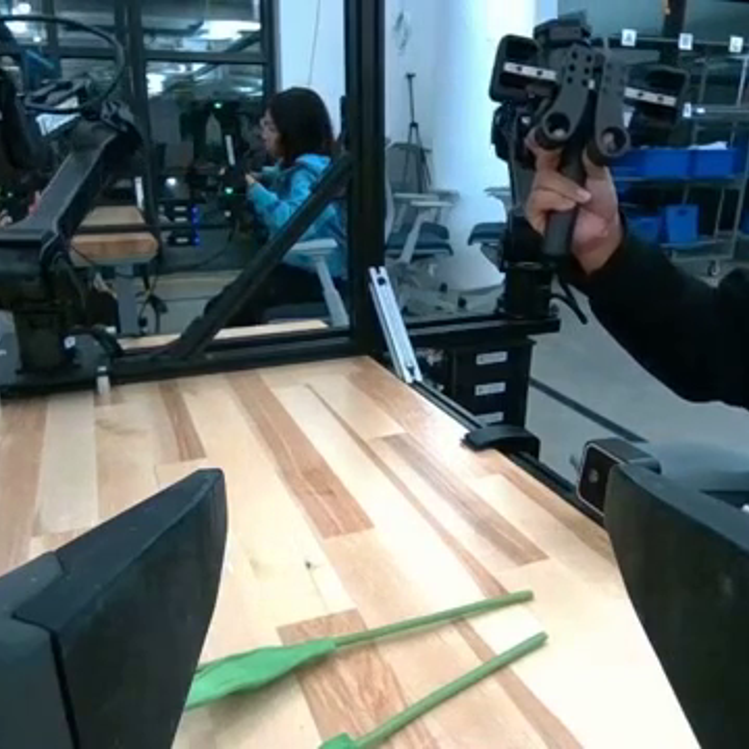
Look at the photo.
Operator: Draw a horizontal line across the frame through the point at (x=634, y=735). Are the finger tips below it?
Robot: no
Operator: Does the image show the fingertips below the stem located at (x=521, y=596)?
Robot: no
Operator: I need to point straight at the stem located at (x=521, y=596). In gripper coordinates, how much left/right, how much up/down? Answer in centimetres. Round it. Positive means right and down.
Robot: (+8, +20)
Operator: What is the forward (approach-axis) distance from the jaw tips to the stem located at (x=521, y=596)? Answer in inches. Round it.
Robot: 9
